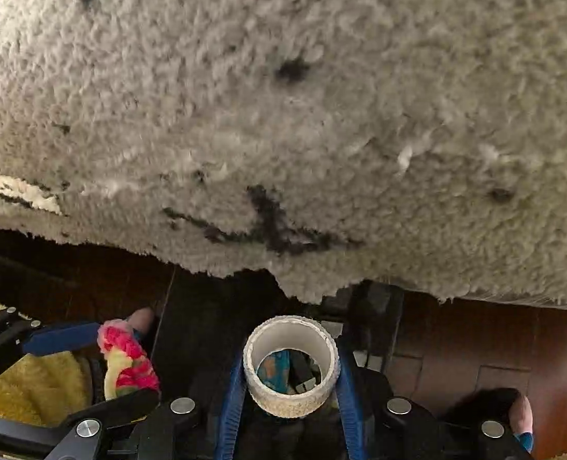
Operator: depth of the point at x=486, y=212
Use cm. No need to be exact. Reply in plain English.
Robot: The distance from the camera to the point at x=486, y=212 is 8 centimetres.
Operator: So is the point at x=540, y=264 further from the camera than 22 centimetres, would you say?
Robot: No.
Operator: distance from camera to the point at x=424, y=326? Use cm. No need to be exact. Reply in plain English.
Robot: Along the camera's viewing axis, the point at x=424, y=326 is 40 centimetres out.
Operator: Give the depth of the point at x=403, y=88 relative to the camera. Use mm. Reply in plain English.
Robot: The camera sees the point at x=403, y=88 at a depth of 60 millimetres.
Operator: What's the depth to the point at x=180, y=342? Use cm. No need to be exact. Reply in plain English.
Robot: The camera sees the point at x=180, y=342 at a depth of 26 centimetres.
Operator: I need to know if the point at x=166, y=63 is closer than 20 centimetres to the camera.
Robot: Yes.
